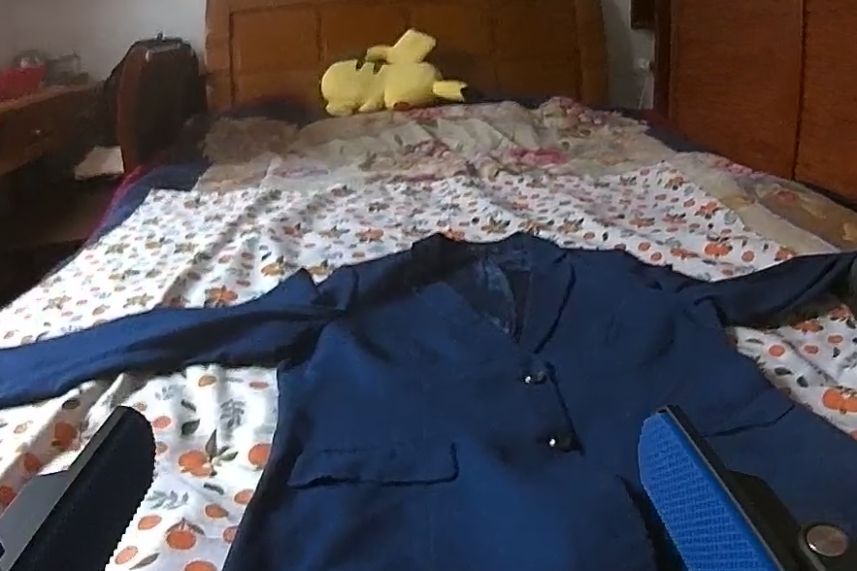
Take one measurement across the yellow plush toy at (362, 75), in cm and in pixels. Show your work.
True size ≈ 37.6 cm
Edges: (322, 81), (433, 65)
Size in the image = sqrt((433 - 322)^2 + (81 - 65)^2) = 112 px
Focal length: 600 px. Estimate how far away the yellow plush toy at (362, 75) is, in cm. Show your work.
Distance = focal length * true size / size in the image = 600 * 37.6 / 112 = 201.4 cm
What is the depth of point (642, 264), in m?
0.793
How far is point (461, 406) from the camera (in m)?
0.524
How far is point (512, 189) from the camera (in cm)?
124.7
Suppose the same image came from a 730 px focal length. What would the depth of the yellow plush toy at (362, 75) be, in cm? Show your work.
Distance = focal length * true size / size in the image = 730 * 37.6 / 112 = 245.1 cm
